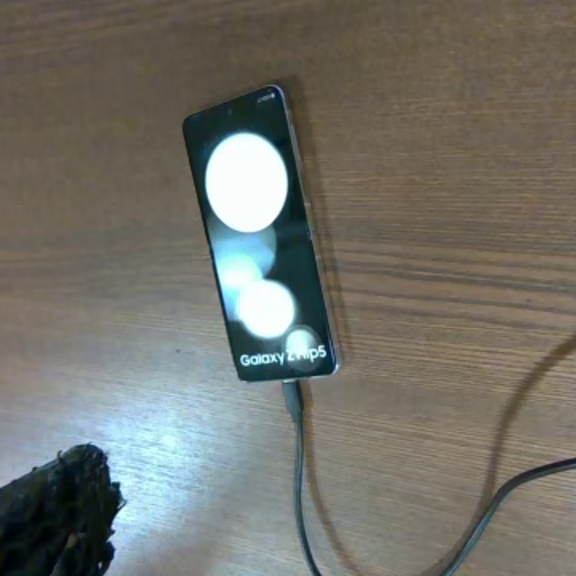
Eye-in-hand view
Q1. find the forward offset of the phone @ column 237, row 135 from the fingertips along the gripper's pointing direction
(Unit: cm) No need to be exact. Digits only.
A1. 23

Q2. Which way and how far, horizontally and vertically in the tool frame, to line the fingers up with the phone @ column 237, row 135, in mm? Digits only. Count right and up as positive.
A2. (-74, 26)

